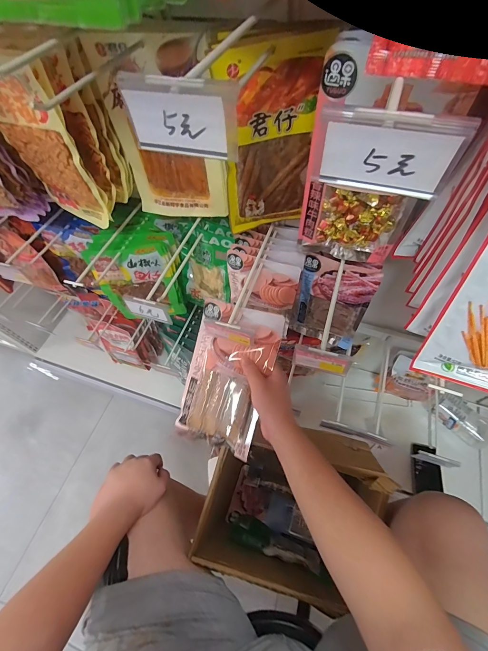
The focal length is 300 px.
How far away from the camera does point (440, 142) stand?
160mm

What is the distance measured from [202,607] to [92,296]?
2.901 feet

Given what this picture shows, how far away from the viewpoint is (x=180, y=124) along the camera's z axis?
20.6cm

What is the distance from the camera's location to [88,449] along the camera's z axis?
1148mm

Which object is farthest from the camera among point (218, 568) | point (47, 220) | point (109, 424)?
point (109, 424)

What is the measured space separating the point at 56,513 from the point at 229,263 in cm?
108.3

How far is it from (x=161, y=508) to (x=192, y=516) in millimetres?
80

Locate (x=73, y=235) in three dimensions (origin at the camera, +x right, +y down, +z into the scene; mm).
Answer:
(-393, -207, 683)

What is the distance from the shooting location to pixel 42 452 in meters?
1.169

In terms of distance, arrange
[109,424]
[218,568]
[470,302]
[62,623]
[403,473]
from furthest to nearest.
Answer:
[109,424]
[403,473]
[218,568]
[62,623]
[470,302]

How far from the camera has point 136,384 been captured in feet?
4.107

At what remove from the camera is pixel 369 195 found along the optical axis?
15.37 inches

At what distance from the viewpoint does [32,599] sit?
33.6 cm

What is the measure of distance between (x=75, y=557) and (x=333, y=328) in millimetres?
613

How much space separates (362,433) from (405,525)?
18.5cm

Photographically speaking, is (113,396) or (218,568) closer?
(218,568)

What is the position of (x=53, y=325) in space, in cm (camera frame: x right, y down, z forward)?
(-82.6, -0.1, 128.8)

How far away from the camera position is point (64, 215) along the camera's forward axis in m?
0.670

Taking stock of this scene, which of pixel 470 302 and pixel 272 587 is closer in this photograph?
pixel 470 302

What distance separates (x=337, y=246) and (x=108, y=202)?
411 mm

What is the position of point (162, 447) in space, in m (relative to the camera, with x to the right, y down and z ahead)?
(-0.321, 0.480, 1.167)

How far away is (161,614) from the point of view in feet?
1.429

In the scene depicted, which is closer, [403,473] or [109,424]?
[403,473]
